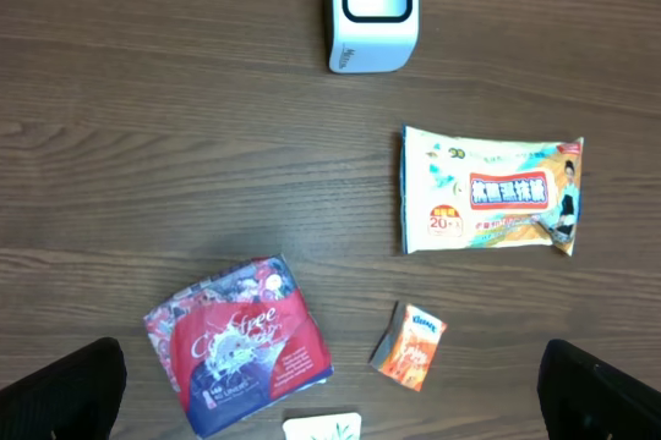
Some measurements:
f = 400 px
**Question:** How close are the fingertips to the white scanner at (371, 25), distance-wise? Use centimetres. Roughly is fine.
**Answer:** The white scanner at (371, 25) is located 38 centimetres from the end effector's fingertips.

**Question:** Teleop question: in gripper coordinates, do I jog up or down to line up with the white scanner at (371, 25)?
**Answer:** For pointing at the white scanner at (371, 25), the required vertical shift in the gripper's own frame is up.

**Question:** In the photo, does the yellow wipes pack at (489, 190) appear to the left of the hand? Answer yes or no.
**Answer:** No

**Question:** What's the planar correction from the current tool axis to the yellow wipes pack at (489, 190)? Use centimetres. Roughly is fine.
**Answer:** To center the yellow wipes pack at (489, 190) on the tool axis, the gripper moves 18 centimetres right and 9 centimetres down.

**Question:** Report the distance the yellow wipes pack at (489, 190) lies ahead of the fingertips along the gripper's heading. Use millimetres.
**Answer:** Depth-wise, along the approach, the yellow wipes pack at (489, 190) lies in front of the fingers by 328 millimetres.

